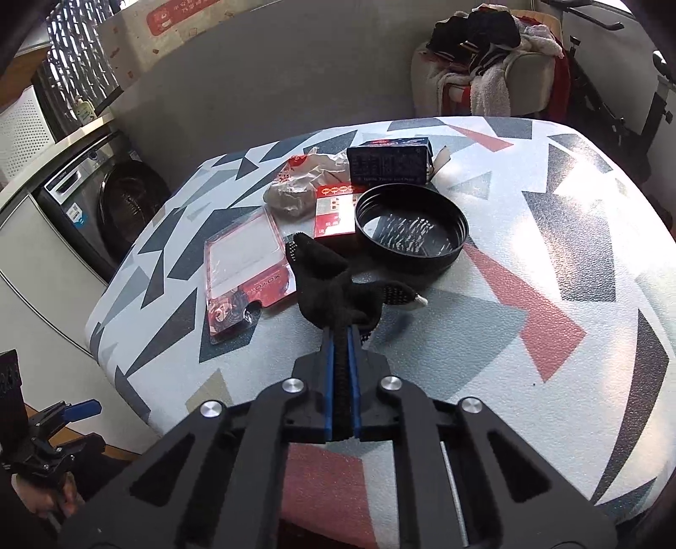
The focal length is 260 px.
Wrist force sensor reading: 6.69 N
Operator: What's the distance from my viewpoint to the red carton at (336, 209) (cm)?
Robot: 24.2
Operator: Find which of the black round lid at (412, 230) and the surface at (501, 104) lies farther from the camera.
Robot: surface at (501, 104)
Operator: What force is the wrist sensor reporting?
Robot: 6.69 N
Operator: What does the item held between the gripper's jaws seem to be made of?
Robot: It seems to be made of soft fabric.
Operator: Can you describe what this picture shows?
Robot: A black gripper holds a dark piece of fabric over a table with a geometric pattern, where small boxes, a clear package, a crumpled bag and a round black container or lid are sitting.
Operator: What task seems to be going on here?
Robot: The gripper seems to be picking up or moving a dark fabric item on the table.
